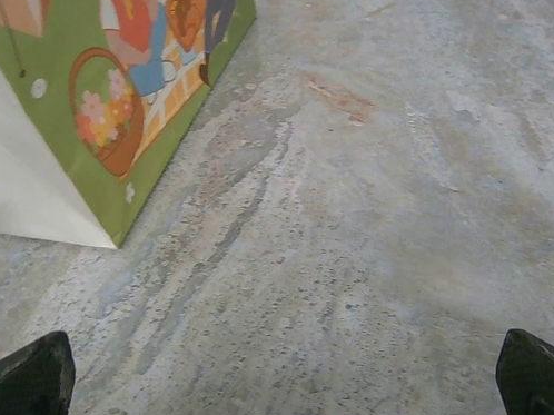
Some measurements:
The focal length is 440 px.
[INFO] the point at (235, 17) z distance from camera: 25.8 centimetres
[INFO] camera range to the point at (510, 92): 22.1 centimetres
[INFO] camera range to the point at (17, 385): 7.6 centimetres
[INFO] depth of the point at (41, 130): 12.8 centimetres
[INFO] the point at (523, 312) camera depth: 14.2 centimetres
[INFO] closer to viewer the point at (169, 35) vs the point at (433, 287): the point at (433, 287)
